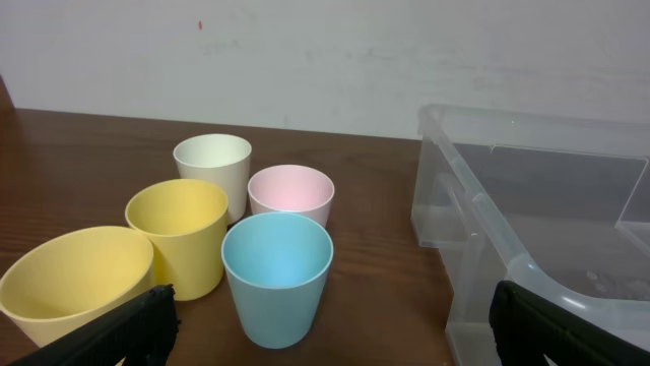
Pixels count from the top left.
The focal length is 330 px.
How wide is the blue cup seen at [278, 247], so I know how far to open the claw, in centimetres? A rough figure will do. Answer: The span of the blue cup seen at [278, 247] from edge to edge is 7 centimetres.
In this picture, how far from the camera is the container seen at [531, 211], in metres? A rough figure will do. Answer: The range from the camera to the container seen at [531, 211] is 0.42 metres.
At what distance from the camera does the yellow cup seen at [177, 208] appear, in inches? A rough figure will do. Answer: The range from the camera to the yellow cup seen at [177, 208] is 12 inches.
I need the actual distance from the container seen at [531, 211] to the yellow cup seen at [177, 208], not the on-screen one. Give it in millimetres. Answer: From the container seen at [531, 211] to the yellow cup seen at [177, 208] it is 417 millimetres.
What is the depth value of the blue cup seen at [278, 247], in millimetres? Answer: From the viewpoint of this photo, the blue cup seen at [278, 247] is 278 millimetres away.
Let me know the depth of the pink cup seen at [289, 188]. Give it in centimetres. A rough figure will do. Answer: Along the camera's viewing axis, the pink cup seen at [289, 188] is 37 centimetres out.
